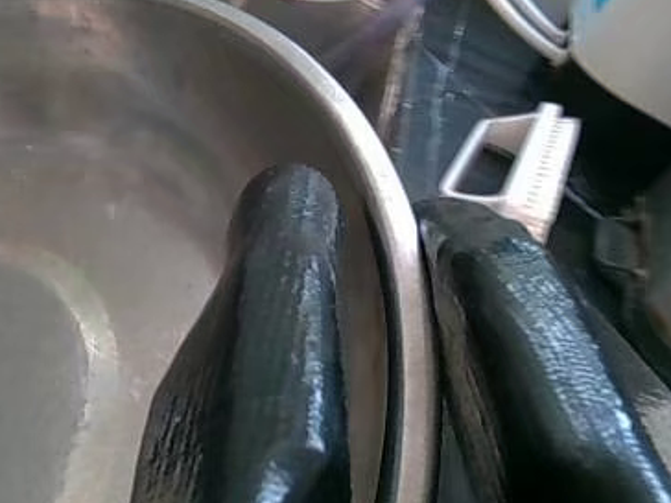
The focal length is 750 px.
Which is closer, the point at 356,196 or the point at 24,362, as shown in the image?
the point at 356,196

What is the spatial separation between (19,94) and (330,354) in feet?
0.466

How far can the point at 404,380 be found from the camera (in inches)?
3.20

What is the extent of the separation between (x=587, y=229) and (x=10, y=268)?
0.195m

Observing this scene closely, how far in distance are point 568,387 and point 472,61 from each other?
290 mm

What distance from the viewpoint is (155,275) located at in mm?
148

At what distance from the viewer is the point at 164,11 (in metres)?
0.147

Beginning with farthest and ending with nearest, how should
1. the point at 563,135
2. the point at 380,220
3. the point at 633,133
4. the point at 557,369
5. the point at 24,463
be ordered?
the point at 633,133 > the point at 563,135 > the point at 24,463 > the point at 380,220 > the point at 557,369

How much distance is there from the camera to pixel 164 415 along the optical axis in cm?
6.5

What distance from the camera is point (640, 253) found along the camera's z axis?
0.243 metres

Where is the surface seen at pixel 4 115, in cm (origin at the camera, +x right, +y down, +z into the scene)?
(-8.4, -3.4, 17.8)

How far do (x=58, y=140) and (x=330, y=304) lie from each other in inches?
5.01

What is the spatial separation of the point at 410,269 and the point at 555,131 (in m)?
0.172

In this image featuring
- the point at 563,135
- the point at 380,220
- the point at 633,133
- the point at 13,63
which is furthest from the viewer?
the point at 633,133

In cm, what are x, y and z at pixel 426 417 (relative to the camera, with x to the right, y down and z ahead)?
(0.9, 1.6, 7.8)

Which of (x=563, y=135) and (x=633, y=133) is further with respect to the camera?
(x=633, y=133)

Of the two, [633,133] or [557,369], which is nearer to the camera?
[557,369]

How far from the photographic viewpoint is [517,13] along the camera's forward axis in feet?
1.045

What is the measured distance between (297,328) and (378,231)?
3.4cm

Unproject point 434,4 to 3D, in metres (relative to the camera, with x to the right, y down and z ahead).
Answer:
(0.048, -0.122, 0.360)

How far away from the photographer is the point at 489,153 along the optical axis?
0.256 metres

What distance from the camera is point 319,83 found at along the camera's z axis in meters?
0.124

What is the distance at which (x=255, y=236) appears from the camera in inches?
3.14
